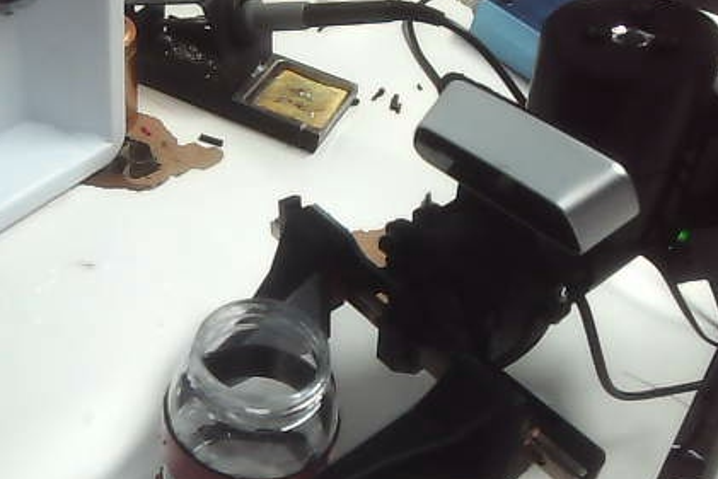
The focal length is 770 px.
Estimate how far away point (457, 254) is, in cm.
27.8
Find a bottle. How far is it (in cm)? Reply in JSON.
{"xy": [249, 404], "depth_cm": 23.2}
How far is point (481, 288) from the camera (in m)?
0.272
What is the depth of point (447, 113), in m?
0.227
